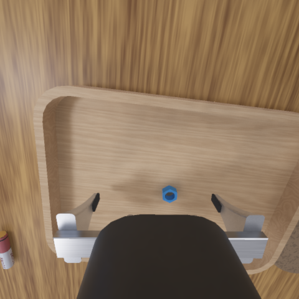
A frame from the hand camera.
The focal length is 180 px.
I need to know which of pixel (44, 246) and the tray at (177, 158) is farther from the camera.
A. pixel (44, 246)
B. the tray at (177, 158)
A
How far away from the viewer does the nut at (169, 197) sit?
A. 31 cm
B. 17 cm
C. 5 cm
D. 9 cm
B
camera-to-battery at (4, 249) minus camera-to-pixel (27, 11)?
A. 4 cm
B. 6 cm
C. 10 cm
D. 2 cm
B
distance from camera to pixel (273, 295)?
A. 82 cm
B. 23 cm
C. 43 cm
D. 155 cm
B
